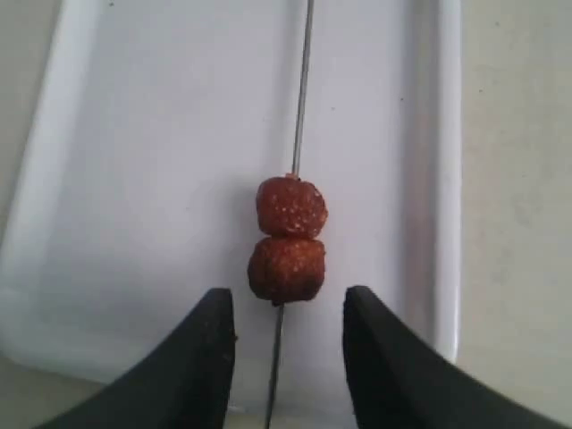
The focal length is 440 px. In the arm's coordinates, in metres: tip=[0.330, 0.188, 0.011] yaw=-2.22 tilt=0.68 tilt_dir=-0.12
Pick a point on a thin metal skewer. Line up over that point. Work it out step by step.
Thin metal skewer: at (273, 383)
Spot straight below the gripper: (322, 316)
Offset right in the image ~ -0.016 m
Offset up in the image ~ -0.021 m
Image right, in the arm's axes = (cos(yaw), sin(yaw)) = (cos(-2.22), sin(-2.22)) = (-0.605, -0.797)
Image up, in the arm's axes = (-sin(yaw), cos(yaw)) = (0.797, -0.605)
Move = offset right * image right + offset up * image up = -0.016 * (-0.605, -0.797) + (-0.021) * (0.797, -0.605) = (-0.007, 0.025) m
New position = tip + move = (0.330, 0.188) + (-0.007, 0.025) = (0.323, 0.213) m
Distance to move = sqrt((-0.007)**2 + 0.025**2) = 0.026 m
Lined up to begin with (within 0.02 m)? 0.026 >= 0.02, so no
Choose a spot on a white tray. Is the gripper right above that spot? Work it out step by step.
White tray: at (164, 122)
Spot straight below the gripper: (322, 316)
Offset right in the image ~ -0.072 m
Offset up in the image ~ 0.081 m
Image right, in the arm's axes = (cos(yaw), sin(yaw)) = (cos(-2.22), sin(-2.22)) = (-0.605, -0.797)
Image up, in the arm's axes = (-sin(yaw), cos(yaw)) = (0.797, -0.605)
Move = offset right * image right + offset up * image up = -0.072 * (-0.605, -0.797) + 0.081 * (0.797, -0.605) = (0.108, 0.008) m
New position = tip + move = (0.330, 0.188) + (0.108, 0.008) = (0.438, 0.196) m
Distance to move = sqrt(0.108**2 + 0.008**2) = 0.108 m
Lined up (within 0.02 m)? 0.108 >= 0.02, so no
